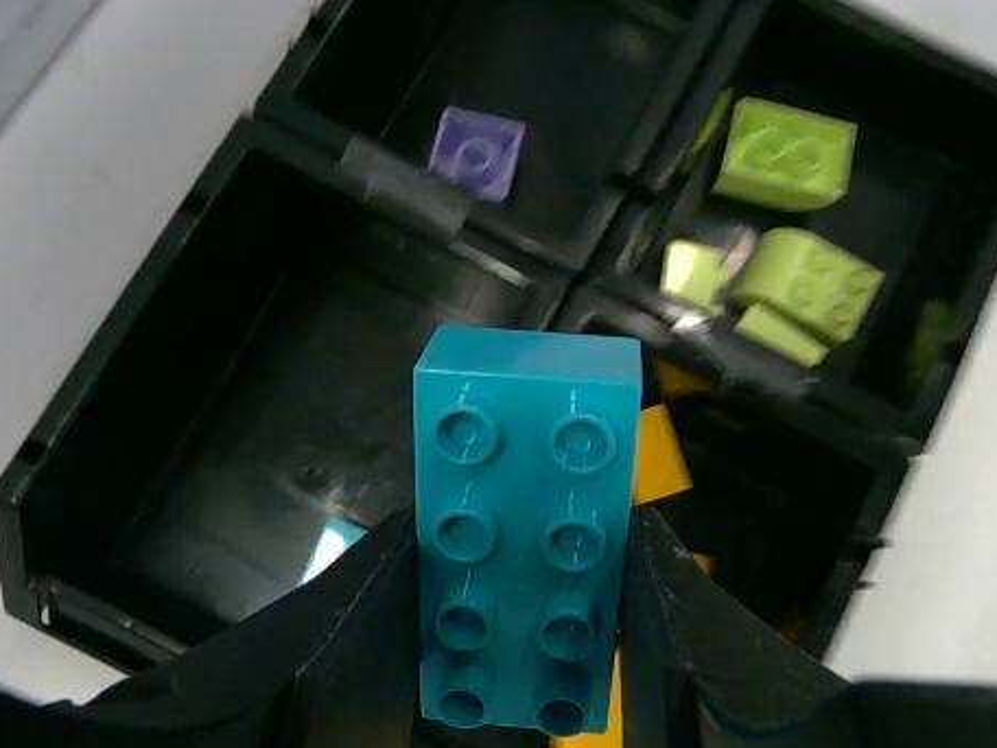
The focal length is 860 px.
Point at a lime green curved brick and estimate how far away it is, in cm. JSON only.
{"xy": [788, 156], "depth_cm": 33.9}
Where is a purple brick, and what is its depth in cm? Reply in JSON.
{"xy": [477, 145], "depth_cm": 33.2}
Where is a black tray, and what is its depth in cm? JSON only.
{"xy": [560, 14], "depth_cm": 36.9}
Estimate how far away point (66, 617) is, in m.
0.277
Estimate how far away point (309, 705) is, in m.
0.077
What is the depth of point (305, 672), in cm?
8.0
